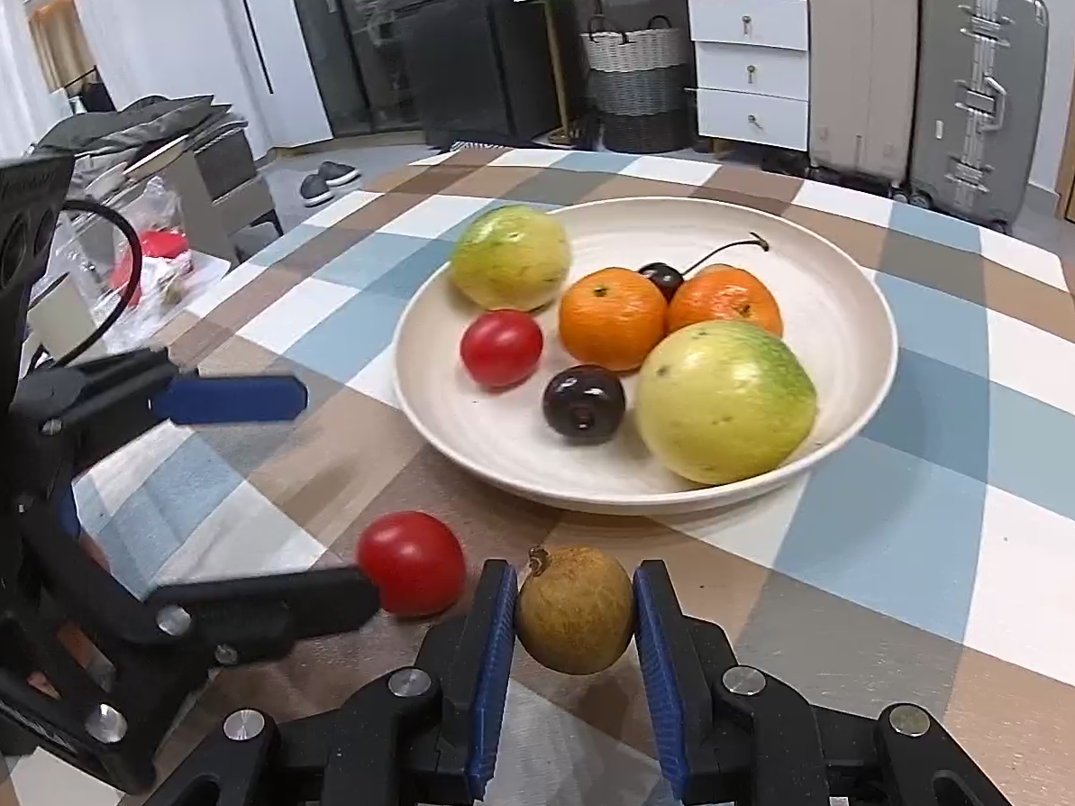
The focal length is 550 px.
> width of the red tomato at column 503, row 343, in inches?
It's about 1.3 inches across.
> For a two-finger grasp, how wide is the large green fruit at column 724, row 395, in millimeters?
Something like 48 millimeters.
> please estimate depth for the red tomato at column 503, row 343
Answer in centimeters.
The depth is 20.2 centimeters.
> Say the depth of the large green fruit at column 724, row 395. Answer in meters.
About 0.140 meters from the camera.
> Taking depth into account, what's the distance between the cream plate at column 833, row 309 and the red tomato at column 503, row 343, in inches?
The distance is about 5.5 inches.
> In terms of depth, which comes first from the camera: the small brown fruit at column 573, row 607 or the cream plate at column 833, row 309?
The small brown fruit is closest.
